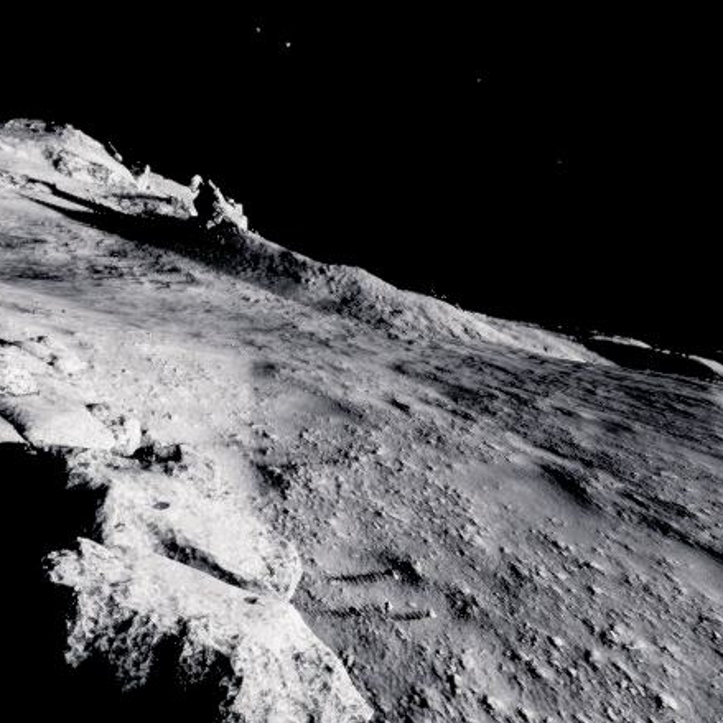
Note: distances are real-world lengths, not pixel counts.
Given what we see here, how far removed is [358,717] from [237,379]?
15.6 feet

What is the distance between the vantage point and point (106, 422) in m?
3.05

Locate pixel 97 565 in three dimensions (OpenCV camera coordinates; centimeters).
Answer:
(-94, 73, 179)

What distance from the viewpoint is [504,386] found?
11329 mm

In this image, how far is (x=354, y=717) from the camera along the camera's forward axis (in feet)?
6.56

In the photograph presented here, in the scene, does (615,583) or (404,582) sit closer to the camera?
(404,582)

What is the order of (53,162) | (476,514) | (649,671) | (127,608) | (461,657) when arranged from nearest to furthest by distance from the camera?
1. (127,608)
2. (461,657)
3. (649,671)
4. (476,514)
5. (53,162)

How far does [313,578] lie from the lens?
9.77 feet

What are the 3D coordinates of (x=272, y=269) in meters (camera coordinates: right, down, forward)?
(-4.97, -4.99, 28.95)

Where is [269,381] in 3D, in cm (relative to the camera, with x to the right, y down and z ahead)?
(-122, 27, 678)

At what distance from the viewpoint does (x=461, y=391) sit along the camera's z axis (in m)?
9.67

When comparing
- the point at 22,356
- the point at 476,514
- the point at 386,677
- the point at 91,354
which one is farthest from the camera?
the point at 91,354

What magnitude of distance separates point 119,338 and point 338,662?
4.85 metres

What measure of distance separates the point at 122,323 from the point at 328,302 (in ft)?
60.2

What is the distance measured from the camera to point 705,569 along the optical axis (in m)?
4.22

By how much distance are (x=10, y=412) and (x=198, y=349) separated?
4.40 m

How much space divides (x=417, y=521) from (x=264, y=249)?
97.3 ft

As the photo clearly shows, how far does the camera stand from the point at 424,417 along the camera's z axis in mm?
6806

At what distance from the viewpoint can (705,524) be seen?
5186 millimetres

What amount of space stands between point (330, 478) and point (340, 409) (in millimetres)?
1960

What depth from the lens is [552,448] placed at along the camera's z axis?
6.91 m

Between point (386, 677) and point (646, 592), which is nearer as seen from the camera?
point (386, 677)

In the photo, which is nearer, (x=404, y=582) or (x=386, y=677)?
(x=386, y=677)
